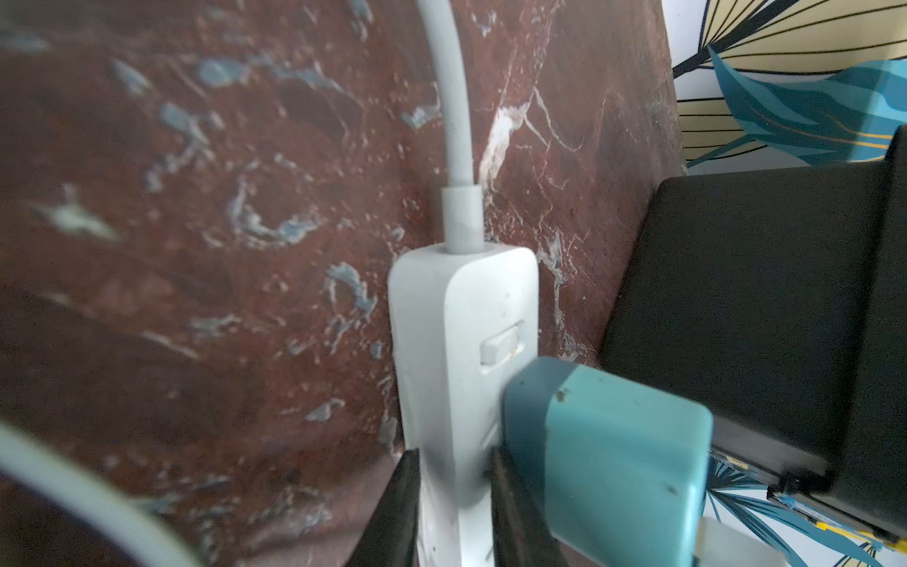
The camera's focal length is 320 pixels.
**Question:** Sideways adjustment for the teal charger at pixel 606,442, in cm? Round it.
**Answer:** 4 centimeters right or so.

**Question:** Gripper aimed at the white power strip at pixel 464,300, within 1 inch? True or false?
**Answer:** false

